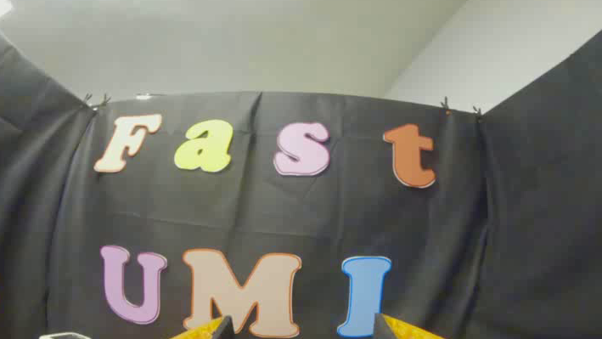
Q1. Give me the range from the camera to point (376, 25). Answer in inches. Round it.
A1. approx. 60 inches

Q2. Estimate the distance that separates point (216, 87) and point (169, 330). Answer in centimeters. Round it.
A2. approx. 142 centimeters

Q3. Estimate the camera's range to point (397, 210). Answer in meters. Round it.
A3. approx. 0.90 meters

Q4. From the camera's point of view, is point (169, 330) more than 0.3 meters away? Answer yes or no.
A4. yes

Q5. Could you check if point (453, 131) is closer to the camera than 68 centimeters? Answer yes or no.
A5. no

